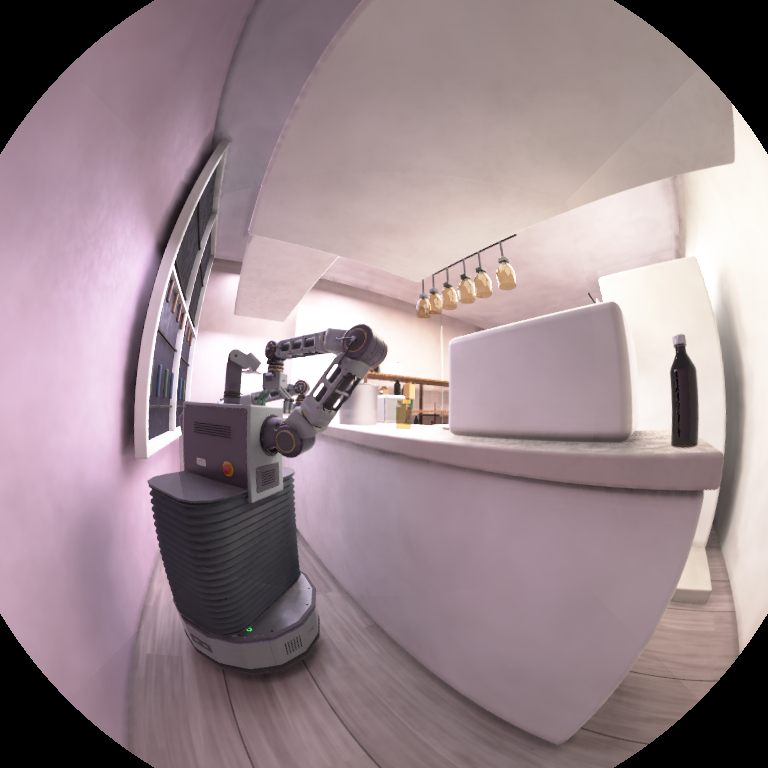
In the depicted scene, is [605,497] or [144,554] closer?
[605,497]

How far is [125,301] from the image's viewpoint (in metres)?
0.733

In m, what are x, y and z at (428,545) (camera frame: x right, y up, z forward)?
(0.134, -0.485, 0.703)

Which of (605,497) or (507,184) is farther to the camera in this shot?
(507,184)

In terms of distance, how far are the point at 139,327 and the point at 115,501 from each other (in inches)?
33.66

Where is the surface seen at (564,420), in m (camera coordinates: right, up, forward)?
(0.412, -0.083, 0.517)

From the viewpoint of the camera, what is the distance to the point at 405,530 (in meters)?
0.799

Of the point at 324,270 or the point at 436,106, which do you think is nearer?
the point at 436,106

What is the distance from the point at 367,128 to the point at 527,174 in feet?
1.431

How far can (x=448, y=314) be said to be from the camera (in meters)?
4.572

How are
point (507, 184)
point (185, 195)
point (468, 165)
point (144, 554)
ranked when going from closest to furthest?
point (468, 165) → point (507, 184) → point (144, 554) → point (185, 195)

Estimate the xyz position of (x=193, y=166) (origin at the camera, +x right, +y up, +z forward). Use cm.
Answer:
(-116.3, 132.7, 96.1)

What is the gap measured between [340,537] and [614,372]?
4.347ft

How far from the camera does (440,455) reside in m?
0.671

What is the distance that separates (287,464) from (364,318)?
227.2cm

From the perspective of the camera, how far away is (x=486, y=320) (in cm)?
473.1

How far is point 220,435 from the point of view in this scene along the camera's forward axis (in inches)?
28.28

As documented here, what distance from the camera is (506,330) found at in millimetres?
672

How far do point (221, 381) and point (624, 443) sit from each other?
3.165 metres

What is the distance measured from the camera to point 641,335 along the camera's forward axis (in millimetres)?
1177

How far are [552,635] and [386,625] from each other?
0.767 metres

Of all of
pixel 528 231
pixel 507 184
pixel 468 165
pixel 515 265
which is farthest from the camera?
pixel 515 265

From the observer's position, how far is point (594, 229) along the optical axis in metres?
1.752
